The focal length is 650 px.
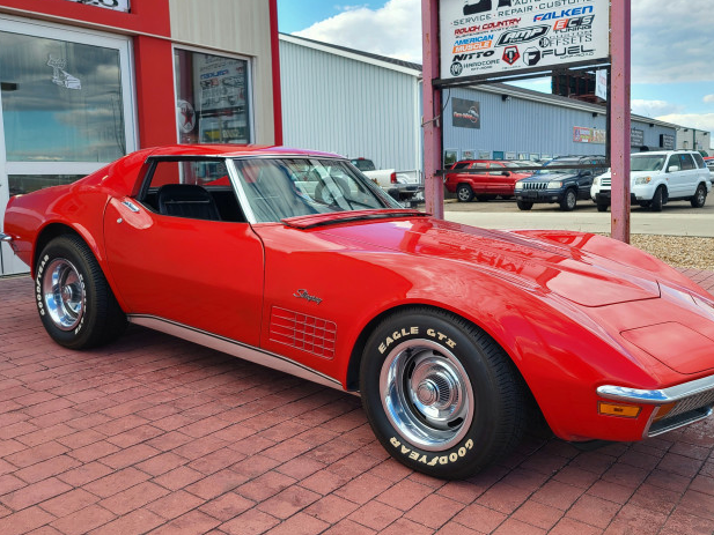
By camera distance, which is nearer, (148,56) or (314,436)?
(314,436)

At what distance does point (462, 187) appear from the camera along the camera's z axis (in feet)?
78.0

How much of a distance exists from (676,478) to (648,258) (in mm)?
1229

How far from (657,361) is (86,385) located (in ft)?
9.64

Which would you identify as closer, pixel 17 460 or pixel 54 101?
pixel 17 460

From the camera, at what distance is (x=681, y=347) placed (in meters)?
2.29

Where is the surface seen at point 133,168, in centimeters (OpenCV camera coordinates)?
(-136, -61, 401)

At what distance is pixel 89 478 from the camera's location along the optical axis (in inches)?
103

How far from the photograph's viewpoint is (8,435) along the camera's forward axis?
9.90 feet

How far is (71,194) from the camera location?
14.0 ft

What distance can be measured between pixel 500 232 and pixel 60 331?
2.87 m

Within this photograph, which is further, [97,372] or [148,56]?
[148,56]

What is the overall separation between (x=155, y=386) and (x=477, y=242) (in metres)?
1.95

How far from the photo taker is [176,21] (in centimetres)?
779

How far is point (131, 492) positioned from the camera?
251cm

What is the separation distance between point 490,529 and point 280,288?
4.51 feet

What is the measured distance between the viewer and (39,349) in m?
4.33

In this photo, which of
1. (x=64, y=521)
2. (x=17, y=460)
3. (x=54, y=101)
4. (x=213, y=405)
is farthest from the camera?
(x=54, y=101)

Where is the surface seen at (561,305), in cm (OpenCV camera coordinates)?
(74, 14, 231)

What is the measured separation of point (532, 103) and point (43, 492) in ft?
104

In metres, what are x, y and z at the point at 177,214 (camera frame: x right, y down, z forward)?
(-0.99, -0.30, 3.66)

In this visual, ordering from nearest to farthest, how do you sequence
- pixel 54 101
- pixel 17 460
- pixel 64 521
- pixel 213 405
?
pixel 64 521
pixel 17 460
pixel 213 405
pixel 54 101

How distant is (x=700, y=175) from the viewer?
57.9 feet
